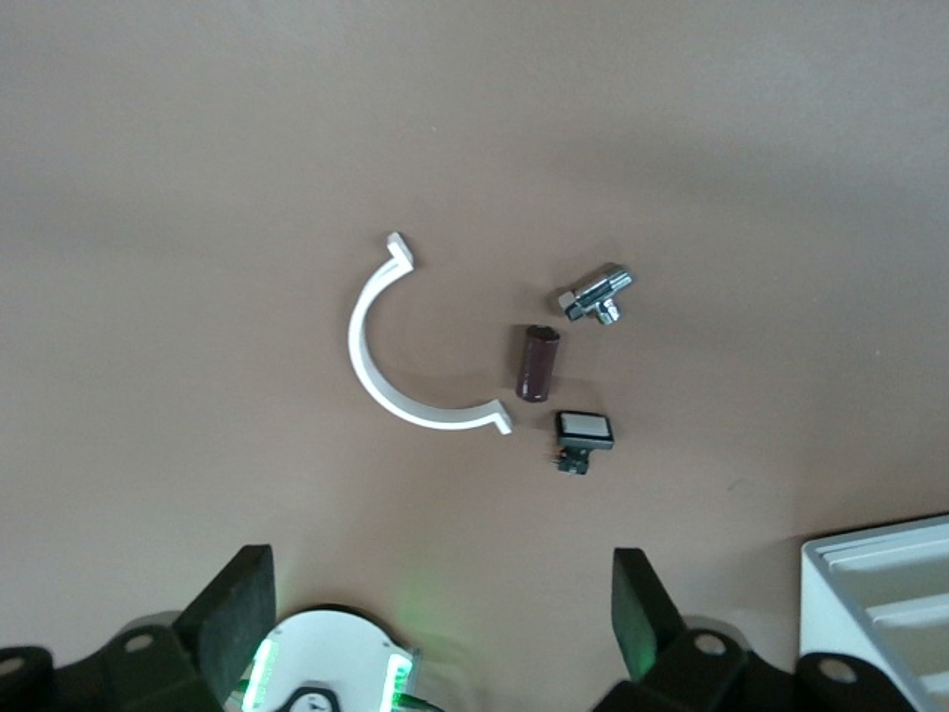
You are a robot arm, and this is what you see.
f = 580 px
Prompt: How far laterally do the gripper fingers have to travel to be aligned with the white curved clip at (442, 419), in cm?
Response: 2.3 to the left

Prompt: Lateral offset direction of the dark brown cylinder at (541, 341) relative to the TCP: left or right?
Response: right

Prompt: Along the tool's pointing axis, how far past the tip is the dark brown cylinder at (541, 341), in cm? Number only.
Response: 31.1

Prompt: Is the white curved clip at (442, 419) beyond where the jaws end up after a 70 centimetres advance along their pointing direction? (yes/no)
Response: no

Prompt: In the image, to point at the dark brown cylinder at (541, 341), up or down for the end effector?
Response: up

